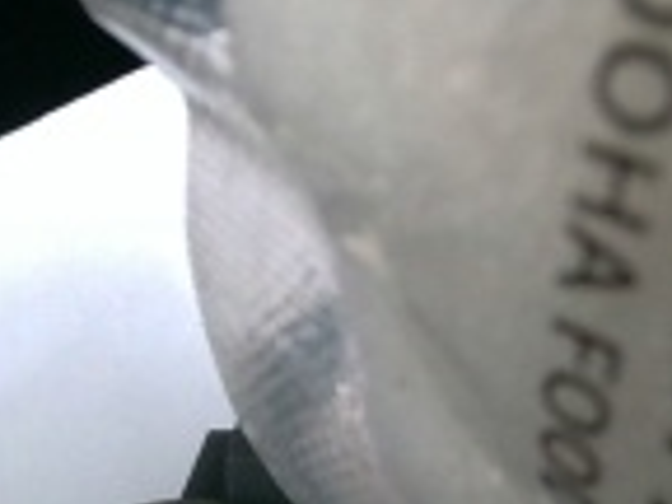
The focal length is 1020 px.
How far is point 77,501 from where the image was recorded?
10.43 inches

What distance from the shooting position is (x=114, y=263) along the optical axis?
327 mm

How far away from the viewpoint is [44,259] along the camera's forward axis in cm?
34.1

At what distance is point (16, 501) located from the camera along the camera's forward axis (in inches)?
10.72

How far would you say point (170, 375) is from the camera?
28.5 cm

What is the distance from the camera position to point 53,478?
10.76 inches

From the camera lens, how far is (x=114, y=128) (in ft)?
1.246

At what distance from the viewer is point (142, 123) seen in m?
0.376

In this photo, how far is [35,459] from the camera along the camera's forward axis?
0.281 meters
